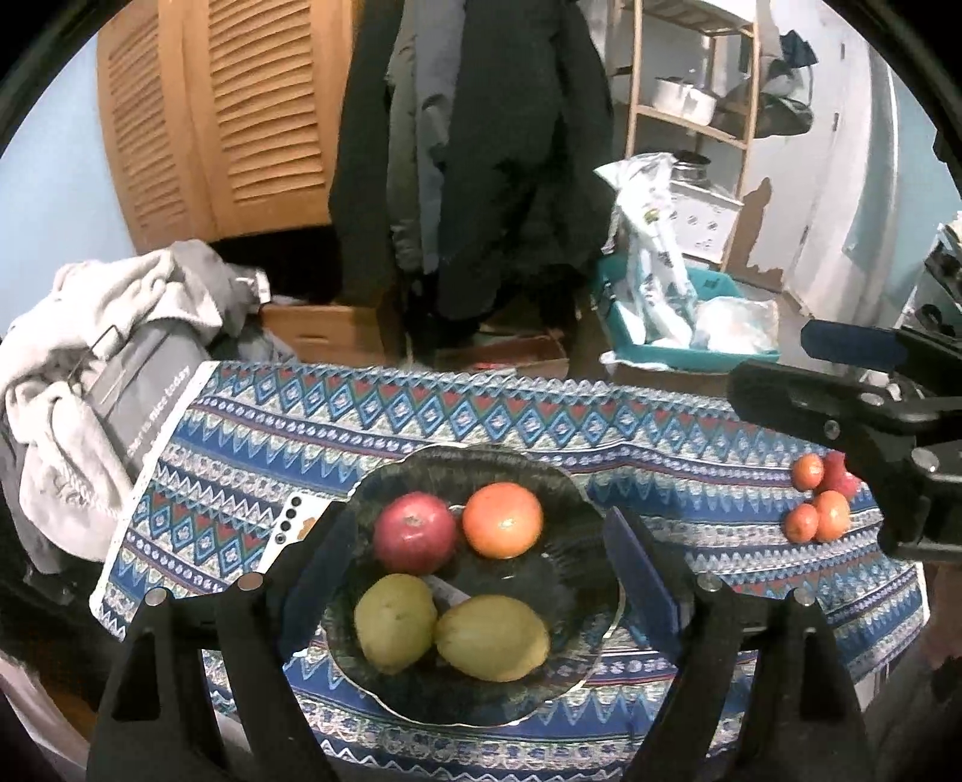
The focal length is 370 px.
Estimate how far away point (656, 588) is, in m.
0.073
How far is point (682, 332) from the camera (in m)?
0.569
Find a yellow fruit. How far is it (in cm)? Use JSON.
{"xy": [489, 636], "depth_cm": 21.2}
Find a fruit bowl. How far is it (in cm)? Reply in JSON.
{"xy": [566, 579], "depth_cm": 28.2}
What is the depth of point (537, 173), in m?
0.461
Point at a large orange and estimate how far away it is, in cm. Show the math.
Pixel: (502, 520)
Opposite edges: (462, 520), (542, 520)
Size in pixels = 542 - 462 = 80 px
Real size ≈ 6.6 cm
Depth = focal length · real size / size in pixels = 370 · 6.6 / 80 = 30.5 cm
